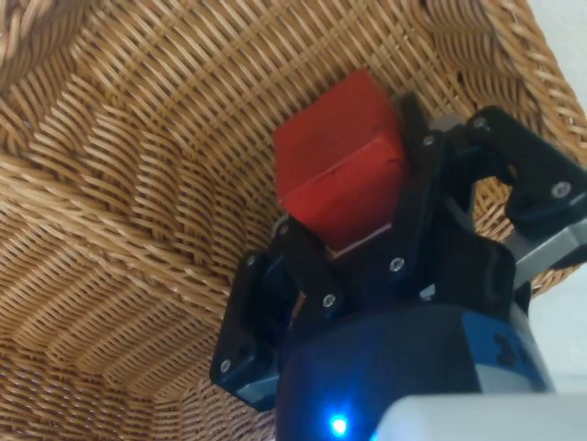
Estimate the camera's range to the surface at 76,51. Report lengths in cm. Round it. -> around 24cm
Estimate the camera's range to the surface at 35,87. Report lengths in cm. Round it. -> around 22cm
Estimate the camera's range to the surface at 6,164. Report lengths in cm. Round it. -> around 22cm
